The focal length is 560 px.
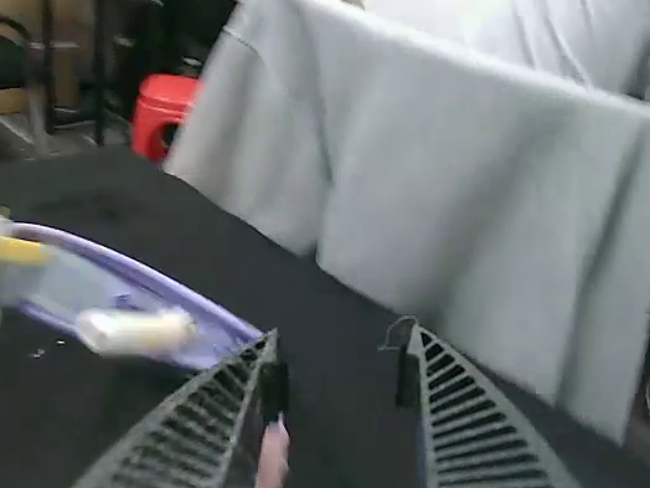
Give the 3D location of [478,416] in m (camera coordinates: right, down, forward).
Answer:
(0.027, 0.030, 0.097)

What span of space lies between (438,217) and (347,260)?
0.387 ft

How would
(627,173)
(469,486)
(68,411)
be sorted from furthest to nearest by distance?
(627,173), (68,411), (469,486)

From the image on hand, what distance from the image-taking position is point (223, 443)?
0.309ft

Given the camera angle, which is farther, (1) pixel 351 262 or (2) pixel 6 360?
(1) pixel 351 262

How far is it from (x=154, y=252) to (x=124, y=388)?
161 mm

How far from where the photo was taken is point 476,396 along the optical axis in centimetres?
10.4

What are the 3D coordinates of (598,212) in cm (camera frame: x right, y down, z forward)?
(26.6, -3.0, 54.8)

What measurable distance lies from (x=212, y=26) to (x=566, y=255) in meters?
1.779

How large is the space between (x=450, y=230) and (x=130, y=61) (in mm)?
1954

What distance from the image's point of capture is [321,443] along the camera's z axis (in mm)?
390

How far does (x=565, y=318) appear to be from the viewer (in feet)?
1.944

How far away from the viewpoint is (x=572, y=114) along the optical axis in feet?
1.720

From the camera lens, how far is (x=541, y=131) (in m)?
0.536

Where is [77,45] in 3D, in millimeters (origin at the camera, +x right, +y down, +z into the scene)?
(-934, -749, 2151)

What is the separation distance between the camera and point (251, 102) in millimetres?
662

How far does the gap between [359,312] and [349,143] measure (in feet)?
0.689

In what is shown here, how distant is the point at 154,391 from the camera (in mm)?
405

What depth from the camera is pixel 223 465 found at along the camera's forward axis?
0.090 m

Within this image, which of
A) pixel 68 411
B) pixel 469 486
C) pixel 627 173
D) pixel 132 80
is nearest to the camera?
pixel 469 486

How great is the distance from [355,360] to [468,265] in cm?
21.5

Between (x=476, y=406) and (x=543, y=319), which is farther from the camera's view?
(x=543, y=319)

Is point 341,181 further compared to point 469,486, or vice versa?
point 341,181
